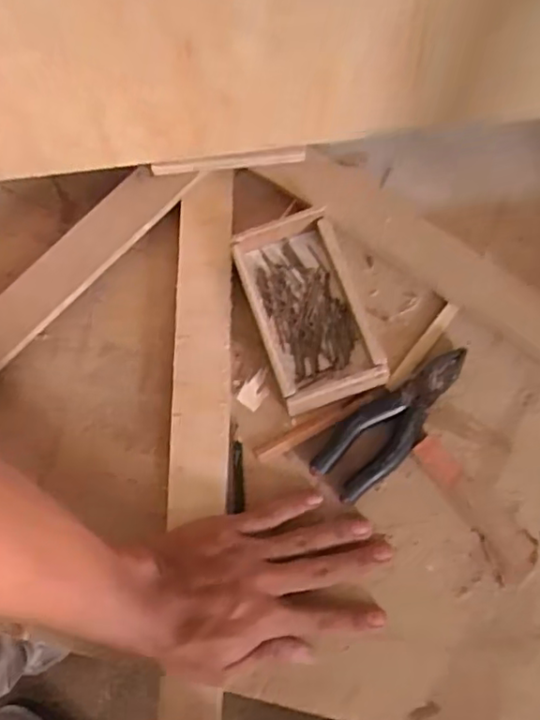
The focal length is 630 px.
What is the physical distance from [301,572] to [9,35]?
15.31 inches

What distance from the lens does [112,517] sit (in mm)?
469

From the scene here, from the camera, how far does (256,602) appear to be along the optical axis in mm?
412

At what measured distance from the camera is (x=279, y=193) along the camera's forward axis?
54.9cm

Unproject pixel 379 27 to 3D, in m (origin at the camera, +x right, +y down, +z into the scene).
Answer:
(0.070, -0.212, 0.408)

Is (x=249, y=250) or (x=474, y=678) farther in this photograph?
(x=249, y=250)

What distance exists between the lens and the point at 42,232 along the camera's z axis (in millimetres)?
536

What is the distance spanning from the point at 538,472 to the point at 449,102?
0.903 feet

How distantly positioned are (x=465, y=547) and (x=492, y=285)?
200 millimetres

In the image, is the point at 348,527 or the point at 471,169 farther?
the point at 471,169

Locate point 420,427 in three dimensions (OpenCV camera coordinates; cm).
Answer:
(11.2, 5.1, 47.2)

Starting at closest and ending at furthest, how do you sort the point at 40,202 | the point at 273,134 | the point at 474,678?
the point at 474,678
the point at 273,134
the point at 40,202

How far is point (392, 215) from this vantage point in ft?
1.656

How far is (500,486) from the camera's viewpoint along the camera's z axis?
462mm

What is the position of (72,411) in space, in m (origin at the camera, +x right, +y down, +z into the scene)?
(-0.154, 0.040, 0.491)

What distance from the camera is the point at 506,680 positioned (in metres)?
0.432

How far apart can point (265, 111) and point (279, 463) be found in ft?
0.863

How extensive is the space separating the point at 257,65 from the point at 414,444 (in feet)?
0.949

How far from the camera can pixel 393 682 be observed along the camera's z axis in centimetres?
43.6

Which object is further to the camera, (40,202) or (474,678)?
(40,202)

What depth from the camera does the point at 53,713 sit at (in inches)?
43.40

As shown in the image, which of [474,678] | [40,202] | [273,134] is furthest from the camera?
[40,202]

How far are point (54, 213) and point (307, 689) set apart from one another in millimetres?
427
